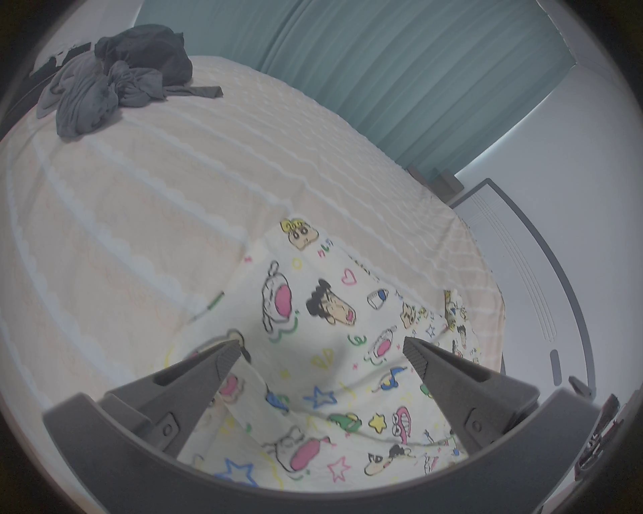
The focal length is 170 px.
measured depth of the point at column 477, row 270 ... 19.3 inches.
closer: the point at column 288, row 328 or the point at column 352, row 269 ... The point at column 288, row 328.
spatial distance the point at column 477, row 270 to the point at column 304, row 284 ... 25.9 inches.
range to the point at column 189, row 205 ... 5.9 inches.
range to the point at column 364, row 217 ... 12.8 inches.
